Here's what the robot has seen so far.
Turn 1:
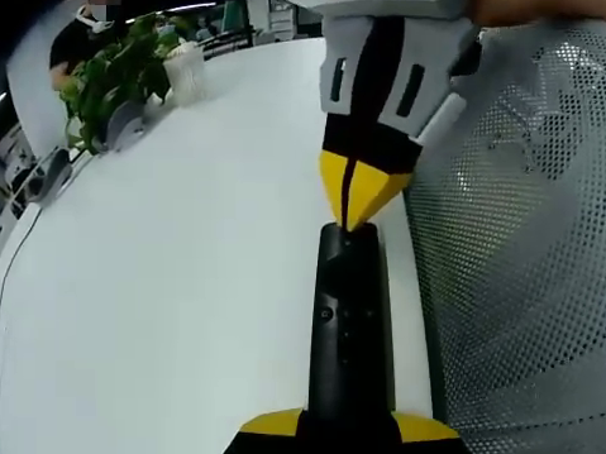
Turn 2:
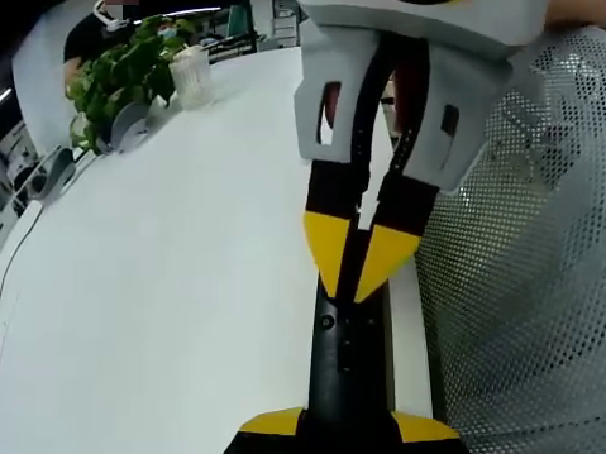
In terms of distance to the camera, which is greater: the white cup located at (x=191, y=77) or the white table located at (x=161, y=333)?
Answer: That would be the white cup.
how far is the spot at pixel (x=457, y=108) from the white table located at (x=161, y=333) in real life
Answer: approx 20.4 centimeters
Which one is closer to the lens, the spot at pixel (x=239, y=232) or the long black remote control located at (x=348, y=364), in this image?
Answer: The nearer one is the long black remote control located at (x=348, y=364).
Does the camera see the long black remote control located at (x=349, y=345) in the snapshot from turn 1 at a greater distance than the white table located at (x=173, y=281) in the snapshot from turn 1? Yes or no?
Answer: no
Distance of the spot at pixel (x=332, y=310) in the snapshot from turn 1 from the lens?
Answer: It's 13.2 centimeters away.
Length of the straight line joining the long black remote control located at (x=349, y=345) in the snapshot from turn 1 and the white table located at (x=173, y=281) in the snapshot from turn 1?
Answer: I get 14.0 centimeters.
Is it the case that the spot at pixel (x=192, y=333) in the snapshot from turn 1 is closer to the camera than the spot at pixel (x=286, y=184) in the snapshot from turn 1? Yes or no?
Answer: yes
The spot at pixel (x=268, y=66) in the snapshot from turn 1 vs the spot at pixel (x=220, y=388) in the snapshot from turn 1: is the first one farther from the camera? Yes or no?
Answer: yes
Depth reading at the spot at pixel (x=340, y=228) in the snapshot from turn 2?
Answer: I'd estimate 11.4 centimeters.
